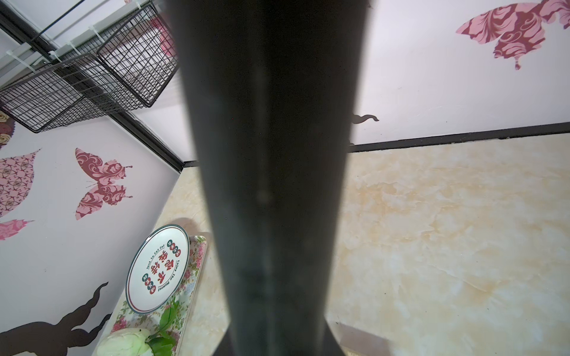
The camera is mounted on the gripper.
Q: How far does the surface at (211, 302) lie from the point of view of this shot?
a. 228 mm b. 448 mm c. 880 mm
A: b.
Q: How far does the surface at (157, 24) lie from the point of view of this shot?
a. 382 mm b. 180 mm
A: a.
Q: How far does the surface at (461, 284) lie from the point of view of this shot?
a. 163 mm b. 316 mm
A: b.
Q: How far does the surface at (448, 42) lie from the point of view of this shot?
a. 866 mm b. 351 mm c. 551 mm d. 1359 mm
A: b.
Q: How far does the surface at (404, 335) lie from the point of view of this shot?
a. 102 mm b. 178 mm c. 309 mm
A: c.
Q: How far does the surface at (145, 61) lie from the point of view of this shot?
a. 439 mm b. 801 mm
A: a.
